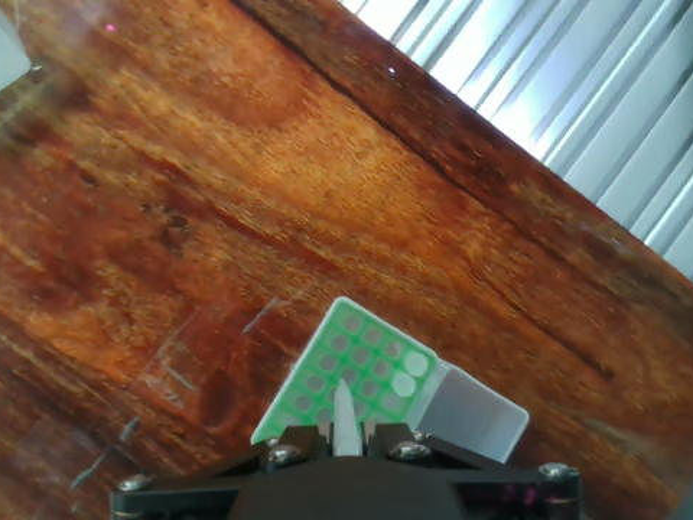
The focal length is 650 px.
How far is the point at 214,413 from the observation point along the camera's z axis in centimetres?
59.2

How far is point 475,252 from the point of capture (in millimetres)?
598

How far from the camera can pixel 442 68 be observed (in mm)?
602

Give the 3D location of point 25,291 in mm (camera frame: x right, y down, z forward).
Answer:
(-287, 28, 592)

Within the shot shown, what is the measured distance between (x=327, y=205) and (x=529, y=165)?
0.19 meters

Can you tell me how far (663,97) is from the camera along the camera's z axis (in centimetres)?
60.5

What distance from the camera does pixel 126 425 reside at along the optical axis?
59.1cm

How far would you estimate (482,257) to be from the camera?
1.963 ft

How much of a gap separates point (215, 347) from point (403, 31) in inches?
13.30

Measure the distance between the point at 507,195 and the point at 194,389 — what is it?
1.102ft

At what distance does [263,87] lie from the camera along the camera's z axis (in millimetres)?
599

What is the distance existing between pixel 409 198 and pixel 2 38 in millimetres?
366

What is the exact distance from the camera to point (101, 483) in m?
0.59

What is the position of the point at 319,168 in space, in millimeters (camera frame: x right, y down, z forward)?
(-25, -84, 598)

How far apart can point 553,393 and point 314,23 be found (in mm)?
405

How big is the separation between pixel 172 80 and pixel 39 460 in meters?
0.36

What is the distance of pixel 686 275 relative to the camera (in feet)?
1.98

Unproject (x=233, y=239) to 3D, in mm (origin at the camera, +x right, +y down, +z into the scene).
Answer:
(-103, -19, 596)
